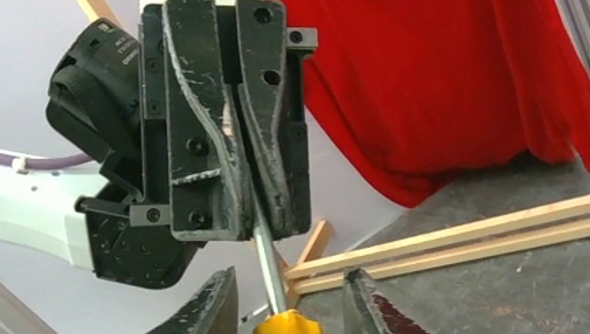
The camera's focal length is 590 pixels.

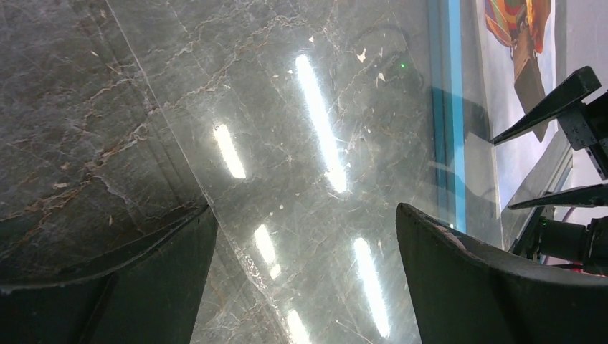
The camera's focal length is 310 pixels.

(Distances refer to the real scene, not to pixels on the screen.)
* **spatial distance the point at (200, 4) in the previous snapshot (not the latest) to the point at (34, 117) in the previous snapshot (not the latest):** 58 centimeters
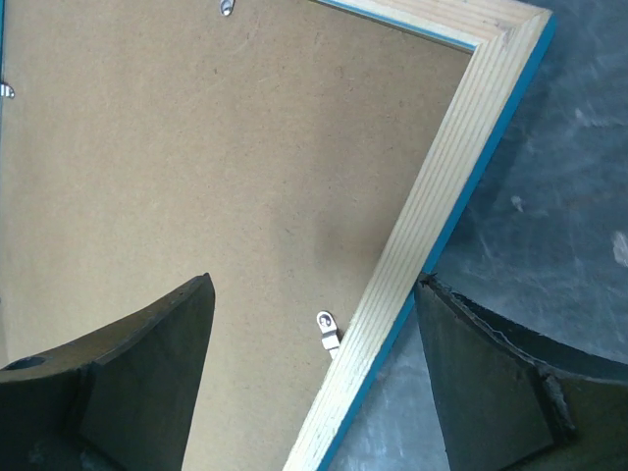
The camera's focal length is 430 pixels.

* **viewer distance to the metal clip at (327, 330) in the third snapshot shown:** 19 centimeters
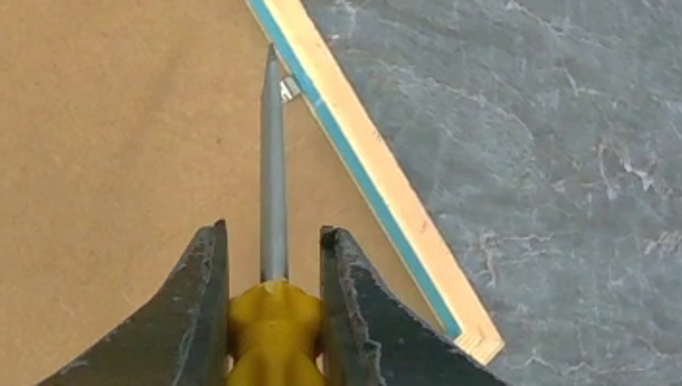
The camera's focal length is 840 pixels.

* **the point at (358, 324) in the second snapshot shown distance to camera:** 24 centimeters
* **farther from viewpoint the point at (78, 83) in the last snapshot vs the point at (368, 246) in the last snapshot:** The point at (368, 246) in the last snapshot
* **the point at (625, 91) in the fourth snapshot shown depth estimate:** 42 centimeters
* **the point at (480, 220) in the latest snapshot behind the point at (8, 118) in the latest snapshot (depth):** 10 centimeters
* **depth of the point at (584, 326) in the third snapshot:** 14 centimeters
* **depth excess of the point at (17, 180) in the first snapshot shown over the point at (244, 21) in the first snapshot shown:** 14 centimeters
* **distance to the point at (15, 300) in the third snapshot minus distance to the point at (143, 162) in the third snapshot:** 12 centimeters
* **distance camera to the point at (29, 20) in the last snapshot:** 27 centimeters
